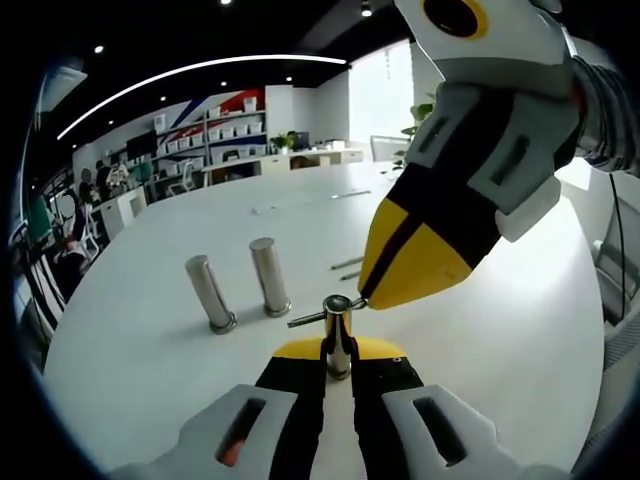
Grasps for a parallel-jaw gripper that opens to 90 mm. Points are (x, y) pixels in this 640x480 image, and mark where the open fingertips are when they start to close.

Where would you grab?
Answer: [[189, 312], [230, 278]]

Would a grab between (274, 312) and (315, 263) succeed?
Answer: No

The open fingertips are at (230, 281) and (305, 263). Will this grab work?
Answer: Yes

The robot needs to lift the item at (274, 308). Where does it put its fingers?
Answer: [[244, 283], [294, 272]]

